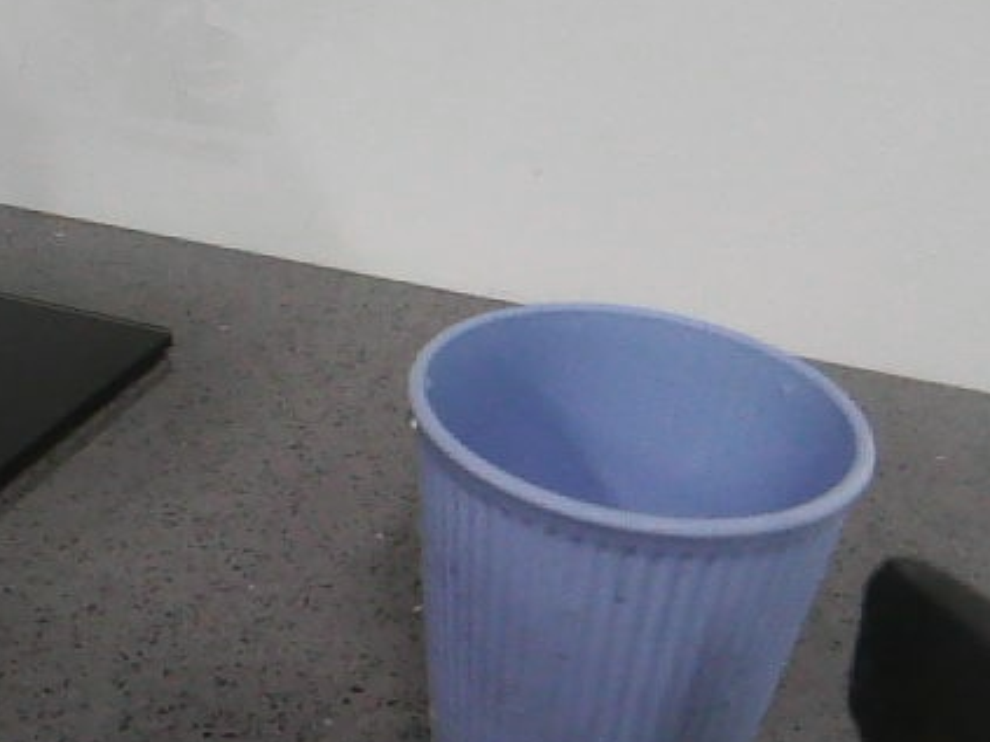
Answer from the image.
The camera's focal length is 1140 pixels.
The distance separating the pale blue ribbed cup located at column 642, row 476 from the fingertips is 13.2 cm.
